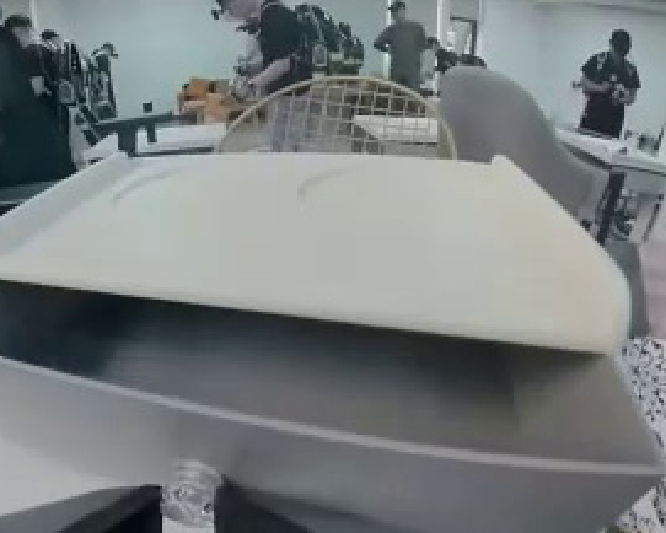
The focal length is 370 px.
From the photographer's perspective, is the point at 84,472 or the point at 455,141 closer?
the point at 84,472

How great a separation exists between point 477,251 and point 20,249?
0.179m

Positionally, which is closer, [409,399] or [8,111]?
[409,399]

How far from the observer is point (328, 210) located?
0.154 m

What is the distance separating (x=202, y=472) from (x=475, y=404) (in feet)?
0.376

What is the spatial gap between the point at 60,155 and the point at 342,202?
1112 mm

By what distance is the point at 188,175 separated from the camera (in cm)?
18.5

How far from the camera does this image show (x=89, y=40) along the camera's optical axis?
4.146 metres

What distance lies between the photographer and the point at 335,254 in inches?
5.14

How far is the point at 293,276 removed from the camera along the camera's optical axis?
0.390ft

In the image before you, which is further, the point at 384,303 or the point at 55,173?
the point at 55,173

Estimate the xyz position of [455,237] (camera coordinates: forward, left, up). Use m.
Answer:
(0.146, -0.046, 0.011)

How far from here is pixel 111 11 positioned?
4.128 metres

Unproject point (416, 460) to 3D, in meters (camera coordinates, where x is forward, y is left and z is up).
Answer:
(0.090, -0.023, -0.047)

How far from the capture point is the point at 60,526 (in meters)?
0.052

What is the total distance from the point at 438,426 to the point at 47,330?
0.176 meters

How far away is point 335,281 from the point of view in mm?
120
